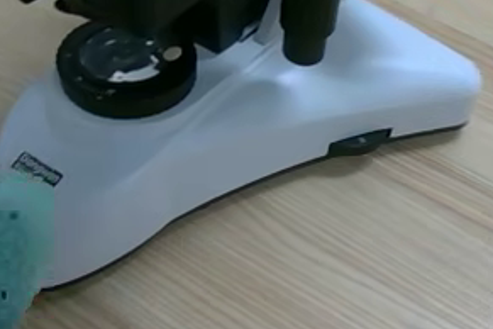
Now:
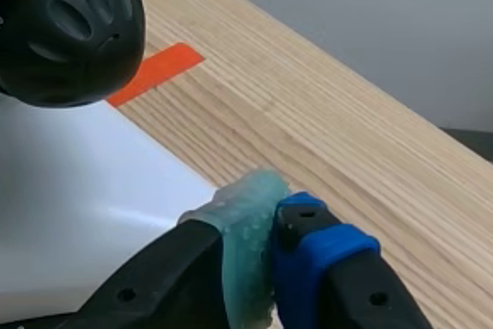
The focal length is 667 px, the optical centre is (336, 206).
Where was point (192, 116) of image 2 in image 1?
hidden
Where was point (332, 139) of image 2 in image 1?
[482, 27]
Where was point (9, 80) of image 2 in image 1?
out of view
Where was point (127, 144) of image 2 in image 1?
[396, 26]
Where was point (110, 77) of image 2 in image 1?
out of view
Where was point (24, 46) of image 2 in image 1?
out of view
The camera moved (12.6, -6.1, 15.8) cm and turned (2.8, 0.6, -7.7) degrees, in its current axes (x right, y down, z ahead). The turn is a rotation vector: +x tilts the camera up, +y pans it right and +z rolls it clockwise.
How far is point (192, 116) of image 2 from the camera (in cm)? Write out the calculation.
Match in image 1: hidden, so can't triangulate
Estimated depth ≈ 35.6 cm
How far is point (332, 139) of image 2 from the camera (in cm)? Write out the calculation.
Match in image 1: (482, 27)
Lens distortion: small
Without the rotation = (482, 27) rotated by (-2.8, -0.6, 7.7) degrees = (493, 82)
Parallax in x = 493 - 332 = 161 px
Pixels from centre = 493 - 336 = 157 px
Depth = (focal length × move right - pixels from centre × move ahead) / parallax = (667 × 12.6 - 157 × 15.8) / 161 = (8404.2 - 2480.6) / 161 = 5923.6 / 161 = 36.8 cm
